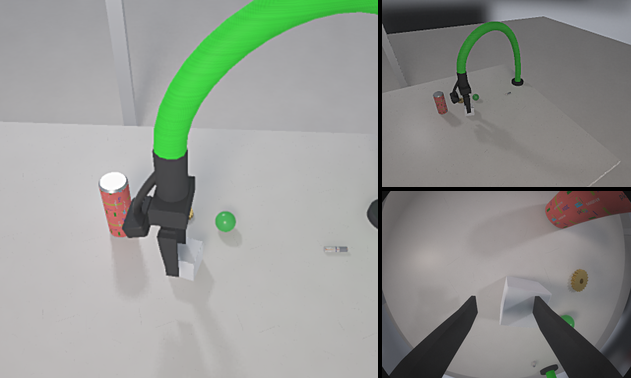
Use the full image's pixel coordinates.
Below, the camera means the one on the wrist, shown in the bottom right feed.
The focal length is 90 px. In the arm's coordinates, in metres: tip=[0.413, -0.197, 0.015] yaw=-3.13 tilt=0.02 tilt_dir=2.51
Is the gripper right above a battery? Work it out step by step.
Battery: at (534, 364)
Spot straight below the gripper: (505, 304)
Offset right in the image ≈ 0.101 m
Offset up in the image ≈ -0.279 m
Image right, in the arm's axes = (cos(yaw), sin(yaw)) = (cos(-3.13), sin(-3.13)) = (-1.000, -0.012)
Image up, in the arm's axes = (-sin(yaw), cos(yaw)) = (0.012, -1.000)
Move = offset right × image right + offset up × image up = 0.101 × (-1.000, -0.012) + (-0.279) × (0.012, -1.000) = (-0.104, 0.278) m
Goal = tip + move = (0.413, -0.197) + (-0.104, 0.278) = (0.309, 0.081) m
Length of the move = √((-0.104)² + 0.278²) = 0.297 m
Lined up (within 0.02 m)? 0.297 ≥ 0.02, so no
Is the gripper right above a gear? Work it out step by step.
Gear: at (577, 279)
Spot straight below the gripper: (505, 304)
Offset right in the image ≈ 0.134 m
Offset up in the image ≈ 0.018 m
Image right, in the arm's axes = (cos(yaw), sin(yaw)) = (cos(-3.13), sin(-3.13)) = (-1.000, -0.012)
Image up, in the arm's axes = (-sin(yaw), cos(yaw)) = (0.012, -1.000)
Move = offset right × image right + offset up × image up = 0.134 × (-1.000, -0.012) + 0.018 × (0.012, -1.000) = (-0.134, -0.020) m
Goal = tip + move = (0.413, -0.197) + (-0.134, -0.020) = (0.279, -0.217) m
Length of the move = √((-0.134)² + (-0.020)²) = 0.135 m
Lined up (within 0.02 m)? 0.135 ≥ 0.02, so no
